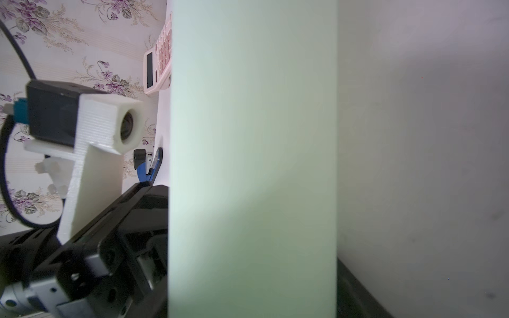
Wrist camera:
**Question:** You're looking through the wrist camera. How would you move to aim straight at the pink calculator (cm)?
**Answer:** left 21.1 cm and up 10.0 cm

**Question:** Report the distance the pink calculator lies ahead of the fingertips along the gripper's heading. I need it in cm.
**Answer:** roughly 36.2 cm

